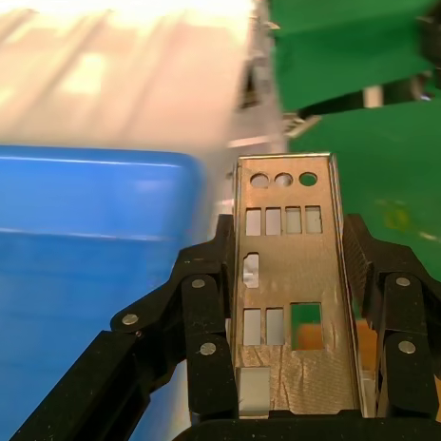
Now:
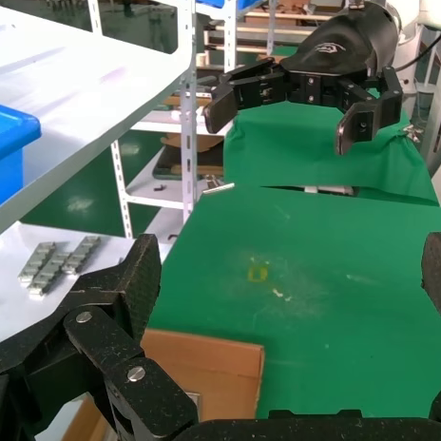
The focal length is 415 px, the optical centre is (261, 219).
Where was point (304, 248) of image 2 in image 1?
[433, 173]
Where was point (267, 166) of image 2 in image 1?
[323, 78]
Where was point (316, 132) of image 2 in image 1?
[370, 23]
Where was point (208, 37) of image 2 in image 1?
out of view
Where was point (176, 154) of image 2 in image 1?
hidden
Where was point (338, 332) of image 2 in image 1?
out of view
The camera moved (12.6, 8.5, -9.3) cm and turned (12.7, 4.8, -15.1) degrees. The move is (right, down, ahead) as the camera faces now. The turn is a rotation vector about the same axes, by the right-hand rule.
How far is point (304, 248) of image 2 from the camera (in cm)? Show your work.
Same point in image 1: (433, 173)
Lens distortion: small
With the camera's turn undone = (433, 173) rotated by (-12.7, -4.8, 15.1) degrees = (389, 306)
Shift in x = 389 − 304 = 85 px
Pixels from centre = 389 − 261 = 128 px
Depth = (focal length × move right − pixels from centre × move ahead) ÷ shift = (415 × 12.6 − 128 × (-9.3)) ÷ 85 = (5229 − (-1190.4)) ÷ 85 = 6419.4 ÷ 85 = 75.5 cm
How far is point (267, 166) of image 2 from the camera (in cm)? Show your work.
Same point in image 1: (323, 78)
Lens distortion: small
With the camera's turn undone = (323, 78) rotated by (-12.7, -4.8, 15.1) degrees = (307, 190)
Shift in x = 307 − 267 = 40 px
Pixels from centre = 307 − 261 = 46 px
Depth = (focal length × move right − pixels from centre × move ahead) ÷ shift = (415 × 12.6 − 46 × (-9.3)) ÷ 40 = (5229 − (-427.8)) ÷ 40 = 5656.8 ÷ 40 = 141.4 cm
